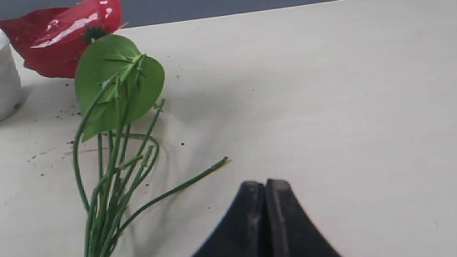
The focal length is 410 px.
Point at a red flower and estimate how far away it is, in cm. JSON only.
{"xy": [49, 37], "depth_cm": 43.8}
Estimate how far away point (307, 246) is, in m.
0.081
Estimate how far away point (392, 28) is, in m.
0.558
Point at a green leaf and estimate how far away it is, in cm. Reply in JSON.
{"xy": [112, 58], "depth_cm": 37.9}
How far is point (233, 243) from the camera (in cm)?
8.2
